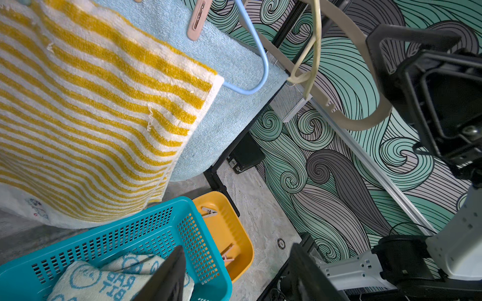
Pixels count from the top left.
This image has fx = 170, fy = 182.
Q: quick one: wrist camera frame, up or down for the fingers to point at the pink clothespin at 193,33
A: Up.
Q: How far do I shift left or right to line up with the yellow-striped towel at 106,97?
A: 11.7 centimetres to the left.
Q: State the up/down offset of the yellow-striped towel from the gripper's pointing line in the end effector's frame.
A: 6.2 centimetres up.
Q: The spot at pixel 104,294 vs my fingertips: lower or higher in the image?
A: Lower.
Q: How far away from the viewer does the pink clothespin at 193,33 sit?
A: 17.4 centimetres.
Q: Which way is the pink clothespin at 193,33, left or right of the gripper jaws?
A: Left.
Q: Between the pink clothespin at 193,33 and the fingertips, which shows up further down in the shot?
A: The fingertips.
